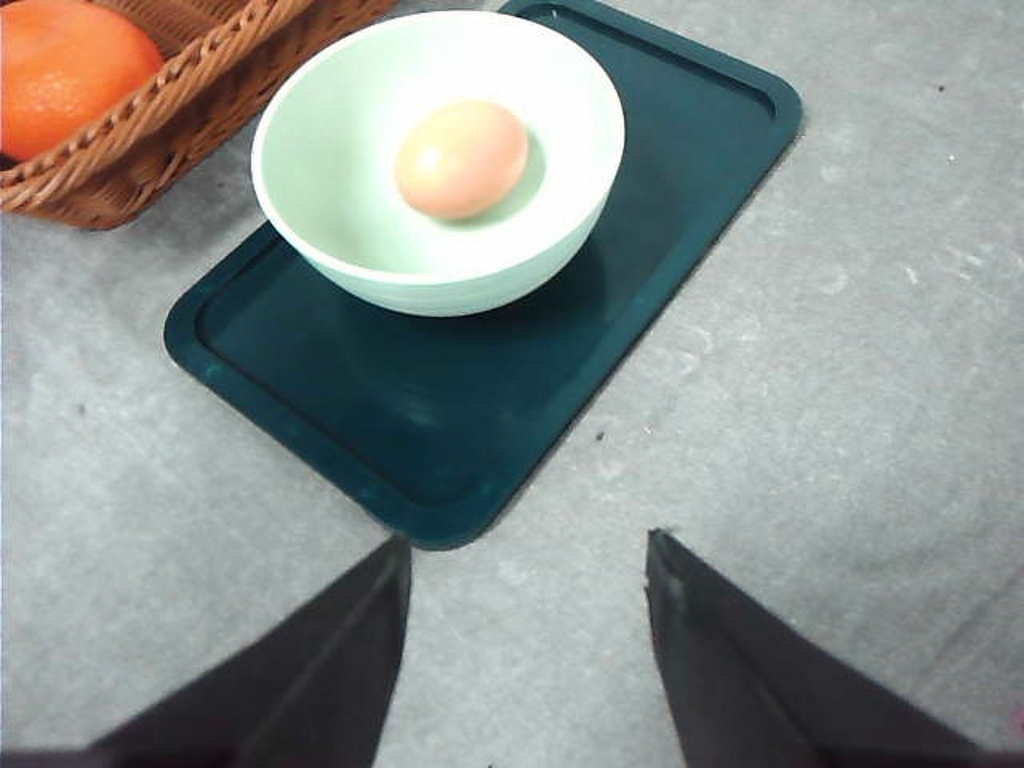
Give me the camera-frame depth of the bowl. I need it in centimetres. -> Close to 29 cm.
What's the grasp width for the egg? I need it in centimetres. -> I'd say 5 cm.
